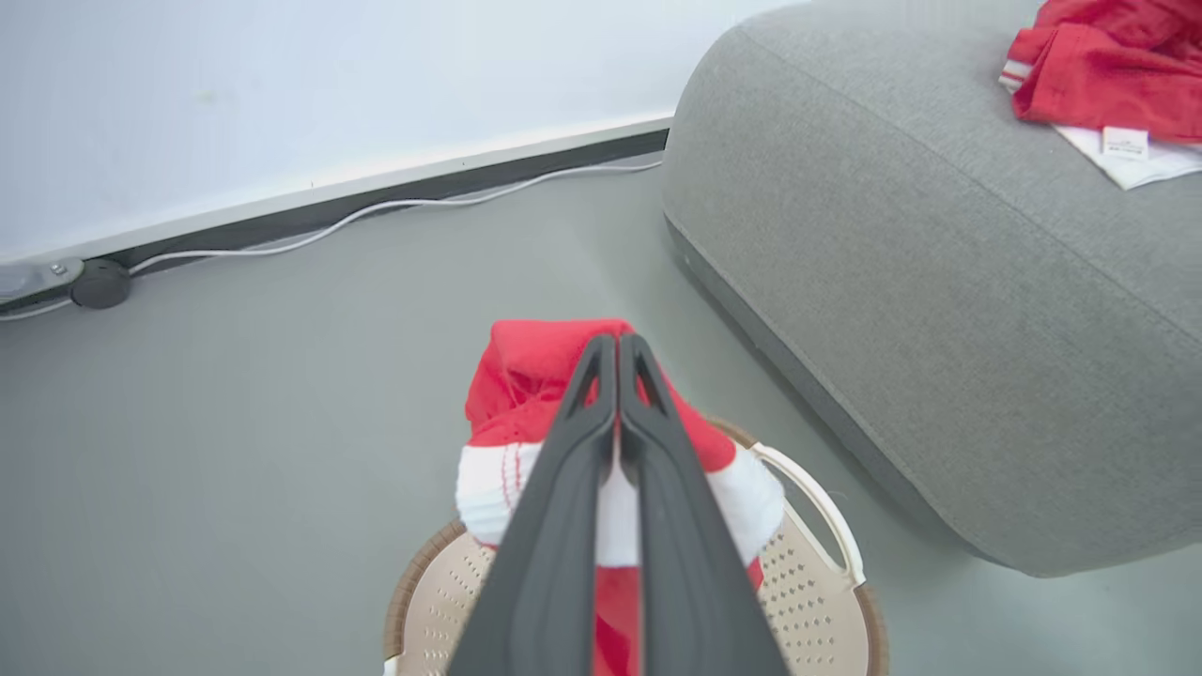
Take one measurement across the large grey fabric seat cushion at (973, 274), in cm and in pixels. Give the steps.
Actual span: about 28.0 cm
Endpoints: (825, 417), (1089, 163)
Span in pixels = sqrt((1089 - 825)^2 + (417 - 163)^2) = 366 px
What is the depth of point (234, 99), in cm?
49.2
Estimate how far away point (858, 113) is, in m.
0.347
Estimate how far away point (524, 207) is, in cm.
71.4
